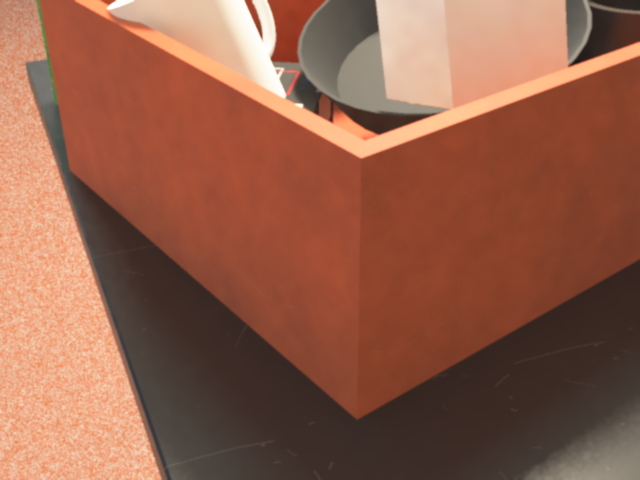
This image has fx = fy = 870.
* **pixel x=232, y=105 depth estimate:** 0.50 m
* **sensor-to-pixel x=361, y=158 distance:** 0.42 m
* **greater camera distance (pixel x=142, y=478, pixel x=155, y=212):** pixel x=142, y=478
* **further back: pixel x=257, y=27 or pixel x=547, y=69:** pixel x=257, y=27
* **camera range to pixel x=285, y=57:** 0.86 m
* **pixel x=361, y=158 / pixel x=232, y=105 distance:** 0.12 m
